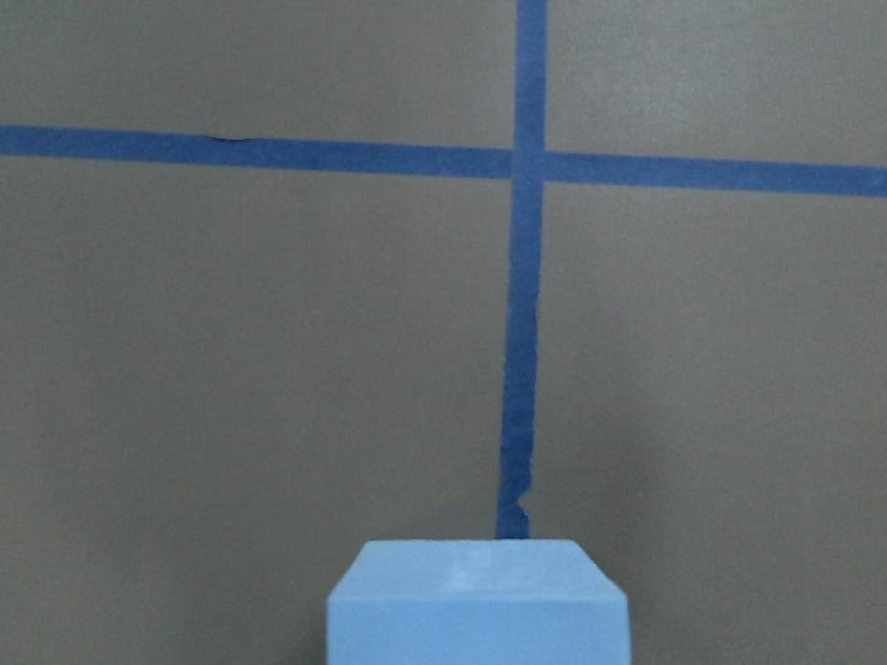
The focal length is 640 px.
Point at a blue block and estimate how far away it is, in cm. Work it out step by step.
Pixel: (417, 601)
Edge pixels: (329, 602), (625, 602)
Span in the image = 625 - 329 = 296 px
True span ≈ 5.8 cm
Distance = focal length × true span / span in the image = 640 × 5.8 / 296 = 12.5 cm
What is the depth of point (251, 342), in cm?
19.7
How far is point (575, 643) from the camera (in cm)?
12.3
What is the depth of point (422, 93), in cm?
20.8
